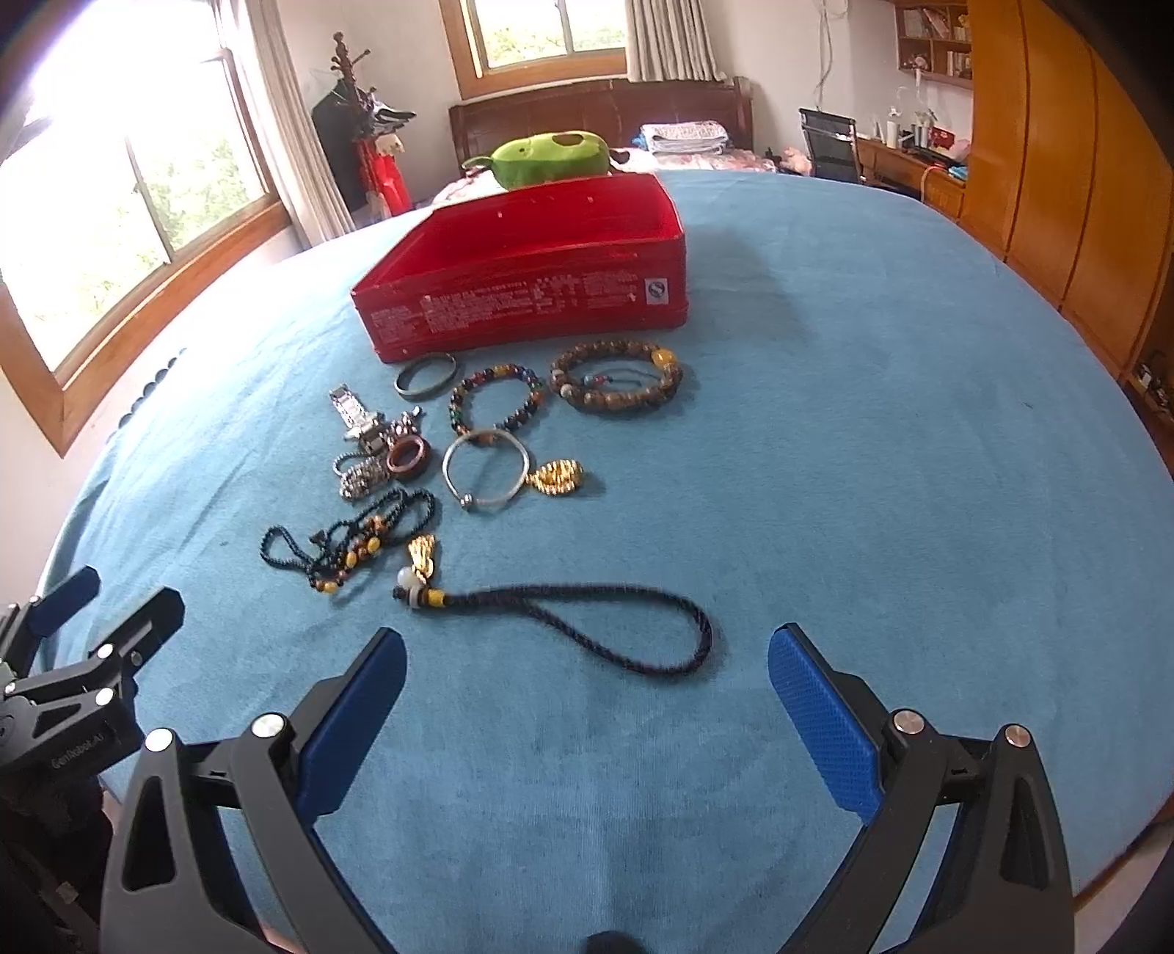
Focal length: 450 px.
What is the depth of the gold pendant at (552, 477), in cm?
23.3
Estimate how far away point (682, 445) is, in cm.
22.8
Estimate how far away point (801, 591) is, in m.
0.171
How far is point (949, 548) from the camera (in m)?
0.167
